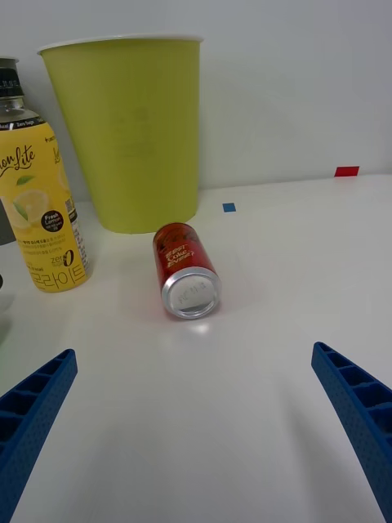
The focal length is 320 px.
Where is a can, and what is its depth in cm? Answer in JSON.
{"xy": [186, 269], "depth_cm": 26.5}
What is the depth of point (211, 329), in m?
0.28
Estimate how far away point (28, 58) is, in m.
0.48
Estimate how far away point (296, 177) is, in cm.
60.8
